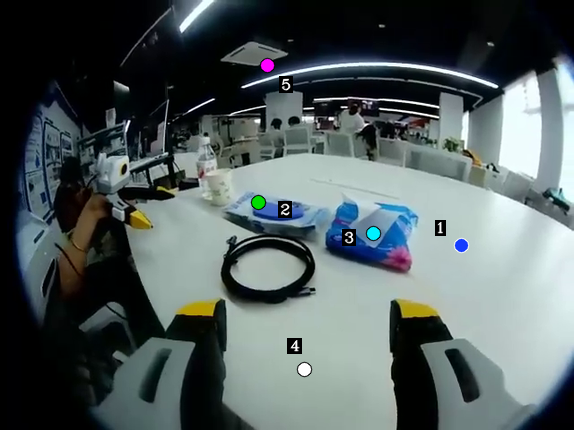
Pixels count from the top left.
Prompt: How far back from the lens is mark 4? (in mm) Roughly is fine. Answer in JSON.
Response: {"result_mm": 128}

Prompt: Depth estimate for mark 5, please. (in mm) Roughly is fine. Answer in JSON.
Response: {"result_mm": 3192}

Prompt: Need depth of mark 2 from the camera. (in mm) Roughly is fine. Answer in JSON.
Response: {"result_mm": 440}

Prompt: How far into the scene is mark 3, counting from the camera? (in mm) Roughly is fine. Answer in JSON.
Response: {"result_mm": 253}

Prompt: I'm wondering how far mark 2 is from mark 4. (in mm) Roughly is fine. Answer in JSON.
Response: {"result_mm": 370}

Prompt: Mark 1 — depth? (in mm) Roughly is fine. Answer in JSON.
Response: {"result_mm": 273}

